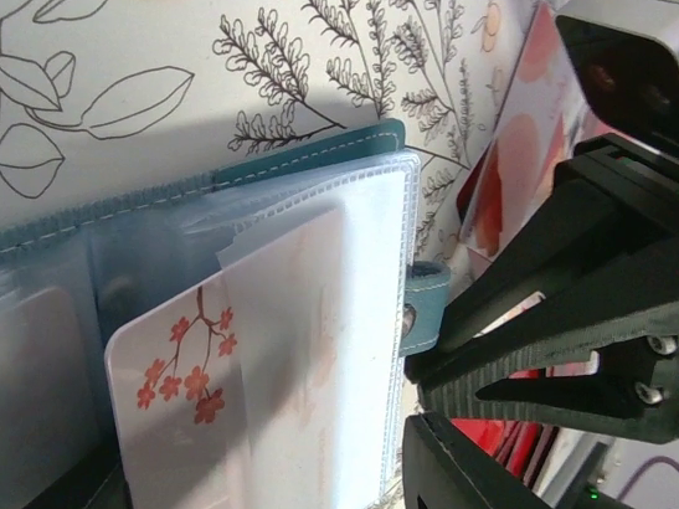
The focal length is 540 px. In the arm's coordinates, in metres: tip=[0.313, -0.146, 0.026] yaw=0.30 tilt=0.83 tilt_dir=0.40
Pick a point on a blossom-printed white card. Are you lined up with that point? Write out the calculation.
Blossom-printed white card: pixel (221, 364)
Going straight down, the gripper lands at: (263, 422)
Offset right in the image ≈ -0.009 m
Offset up in the image ≈ 0.018 m
Image right, in the arm's axes = (cos(yaw), sin(yaw)) = (cos(0.30), sin(0.30)) = (0.955, 0.296)
Image up, in the arm's axes = (-sin(yaw), cos(yaw)) = (-0.296, 0.955)
Move = offset right × image right + offset up × image up = -0.009 × (0.955, 0.296) + 0.018 × (-0.296, 0.955) = (-0.014, 0.015) m
Target = tip + move = (0.313, -0.146) + (-0.014, 0.015) = (0.299, -0.131) m
Length of the move = √((-0.014)² + 0.015²) = 0.021 m
Lined up (within 0.02 m)? 0.021 ≥ 0.02, so no
